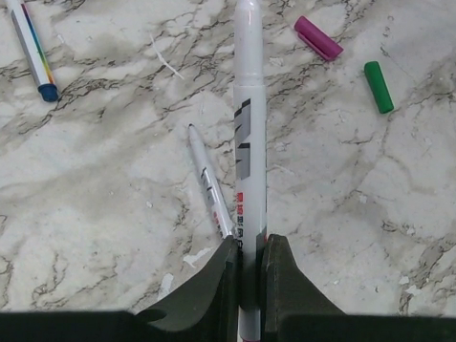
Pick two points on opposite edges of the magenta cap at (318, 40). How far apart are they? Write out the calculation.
Physical size ~ 4.1 cm
Edges: (296, 21), (336, 56)
Size in pixels = sqrt((336 - 296)**2 + (56 - 21)**2) = 53 px
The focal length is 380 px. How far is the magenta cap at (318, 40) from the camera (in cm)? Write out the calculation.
Distance from the camera = focal length * physical size / size in pixels = 380 * 4.1 / 53 = 29.4 cm
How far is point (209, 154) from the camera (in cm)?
25.5
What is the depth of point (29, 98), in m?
0.229
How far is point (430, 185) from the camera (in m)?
0.301
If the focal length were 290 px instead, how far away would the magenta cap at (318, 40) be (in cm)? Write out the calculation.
Distance from the camera = focal length * physical size / size in pixels = 290 * 4.1 / 53 = 22.4 cm
